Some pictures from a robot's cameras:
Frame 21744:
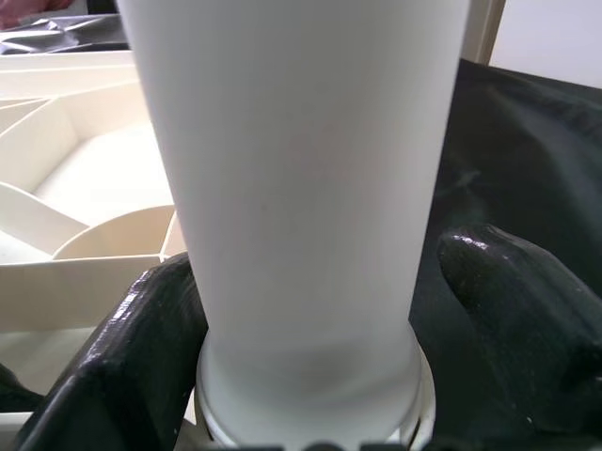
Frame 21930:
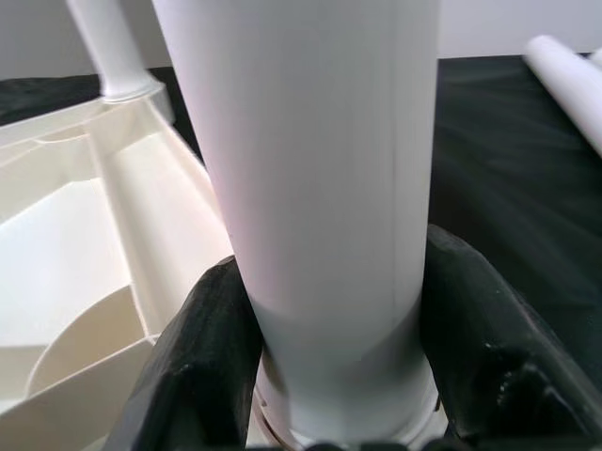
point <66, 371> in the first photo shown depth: 60 mm
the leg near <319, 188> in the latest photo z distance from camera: 55 mm
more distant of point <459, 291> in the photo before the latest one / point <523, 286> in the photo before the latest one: Point <459, 291> in the photo before the latest one
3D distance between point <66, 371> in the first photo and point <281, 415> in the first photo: 36 mm
